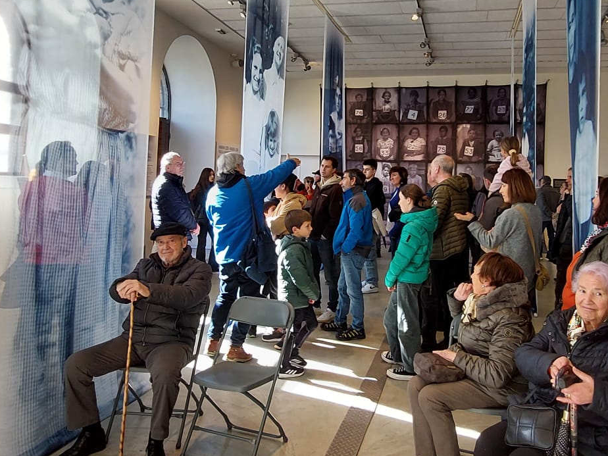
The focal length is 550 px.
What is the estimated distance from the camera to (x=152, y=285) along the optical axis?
3.13 meters

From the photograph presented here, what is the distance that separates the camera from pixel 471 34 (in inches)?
363

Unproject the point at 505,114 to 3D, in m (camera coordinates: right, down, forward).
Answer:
(4.77, -2.68, 12.20)

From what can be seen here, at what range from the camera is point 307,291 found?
178 inches

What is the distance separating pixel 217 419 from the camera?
367 cm

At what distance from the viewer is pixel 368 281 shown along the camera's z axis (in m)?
7.21

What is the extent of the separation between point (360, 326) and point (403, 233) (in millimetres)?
1796

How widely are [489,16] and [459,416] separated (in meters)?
6.69

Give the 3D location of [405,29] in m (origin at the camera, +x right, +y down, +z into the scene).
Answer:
(1.80, -3.47, 9.03)

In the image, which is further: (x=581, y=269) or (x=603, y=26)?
(x=603, y=26)

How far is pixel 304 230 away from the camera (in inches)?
177

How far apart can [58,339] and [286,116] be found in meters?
11.2

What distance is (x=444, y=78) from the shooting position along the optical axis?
41.9ft

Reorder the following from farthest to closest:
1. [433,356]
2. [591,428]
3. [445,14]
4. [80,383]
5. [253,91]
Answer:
[445,14]
[253,91]
[80,383]
[433,356]
[591,428]

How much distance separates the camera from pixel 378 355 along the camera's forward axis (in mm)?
4870

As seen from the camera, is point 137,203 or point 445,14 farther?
point 445,14

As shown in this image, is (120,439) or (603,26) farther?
(603,26)

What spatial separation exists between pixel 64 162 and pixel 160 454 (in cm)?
159

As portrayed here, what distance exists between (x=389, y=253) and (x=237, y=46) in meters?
5.22

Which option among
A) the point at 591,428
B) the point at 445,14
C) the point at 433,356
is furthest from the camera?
the point at 445,14

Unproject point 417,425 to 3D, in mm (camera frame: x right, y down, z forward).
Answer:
(564, 930, 2723)

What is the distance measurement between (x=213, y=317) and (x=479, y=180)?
384 inches

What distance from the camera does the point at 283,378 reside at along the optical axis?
4.33 meters
